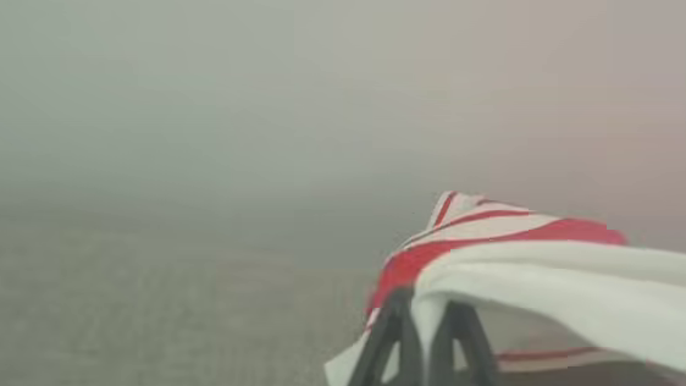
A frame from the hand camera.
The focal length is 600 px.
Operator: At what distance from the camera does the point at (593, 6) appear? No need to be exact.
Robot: 0.30 m
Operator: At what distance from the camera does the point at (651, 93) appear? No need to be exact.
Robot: 0.32 m
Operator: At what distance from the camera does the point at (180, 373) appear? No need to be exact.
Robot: 0.19 m
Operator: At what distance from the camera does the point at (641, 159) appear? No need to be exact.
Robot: 0.34 m
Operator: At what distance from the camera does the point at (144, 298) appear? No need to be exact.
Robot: 0.22 m
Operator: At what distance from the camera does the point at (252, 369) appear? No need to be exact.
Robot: 0.19 m
